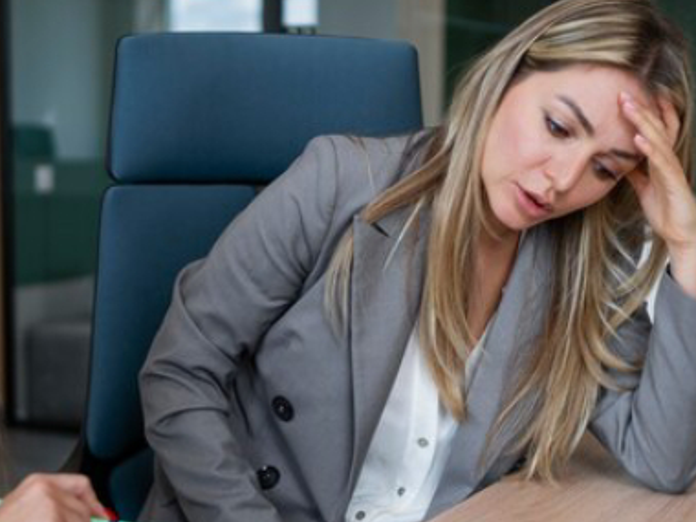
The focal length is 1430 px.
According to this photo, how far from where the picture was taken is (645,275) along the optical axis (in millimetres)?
1719

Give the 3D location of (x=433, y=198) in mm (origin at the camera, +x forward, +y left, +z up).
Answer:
(1705, -101, 74)

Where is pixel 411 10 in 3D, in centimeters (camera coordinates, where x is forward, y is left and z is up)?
(461, -20, 80)

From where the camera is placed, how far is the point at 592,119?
5.28 ft

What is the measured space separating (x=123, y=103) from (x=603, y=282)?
64cm

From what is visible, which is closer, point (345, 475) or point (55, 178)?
point (345, 475)

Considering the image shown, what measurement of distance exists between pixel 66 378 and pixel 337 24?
159cm

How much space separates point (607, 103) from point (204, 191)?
0.55 metres

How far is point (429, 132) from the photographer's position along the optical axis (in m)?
1.78

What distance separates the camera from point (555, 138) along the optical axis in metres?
1.62

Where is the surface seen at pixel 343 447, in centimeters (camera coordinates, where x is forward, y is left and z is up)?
(165, 1, -22)

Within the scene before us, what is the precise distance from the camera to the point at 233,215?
189 cm

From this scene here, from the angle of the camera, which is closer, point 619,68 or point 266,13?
point 619,68

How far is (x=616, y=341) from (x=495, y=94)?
1.08 ft

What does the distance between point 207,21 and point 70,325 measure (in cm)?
119

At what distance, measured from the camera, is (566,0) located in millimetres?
1730

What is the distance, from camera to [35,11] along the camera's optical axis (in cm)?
507

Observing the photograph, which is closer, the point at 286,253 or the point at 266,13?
the point at 286,253

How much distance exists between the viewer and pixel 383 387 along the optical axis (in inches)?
64.8

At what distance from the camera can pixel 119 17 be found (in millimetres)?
4999

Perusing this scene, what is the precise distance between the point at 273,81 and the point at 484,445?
0.58 metres
